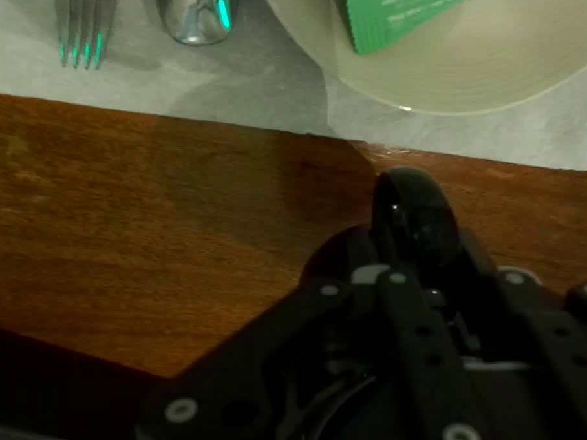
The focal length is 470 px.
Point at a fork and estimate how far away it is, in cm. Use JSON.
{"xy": [85, 20], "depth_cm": 21.7}
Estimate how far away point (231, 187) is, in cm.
27.7
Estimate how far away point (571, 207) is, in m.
0.329
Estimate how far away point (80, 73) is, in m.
0.233
